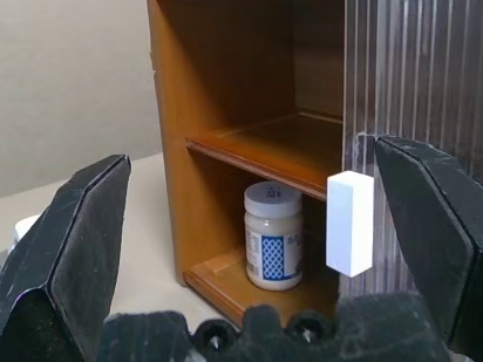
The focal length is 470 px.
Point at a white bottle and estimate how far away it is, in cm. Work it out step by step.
Position in the image: (273, 218)
Endpoints: (246, 236), (301, 236)
Apparent size = 301 - 246 = 55 px
Actual size ≈ 4.9 cm
Distance from the camera = focal length * actual size / apparent size = 470 * 4.9 / 55 = 41.9 cm
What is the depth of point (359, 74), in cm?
27.3
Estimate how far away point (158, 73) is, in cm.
41.1
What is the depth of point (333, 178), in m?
0.27
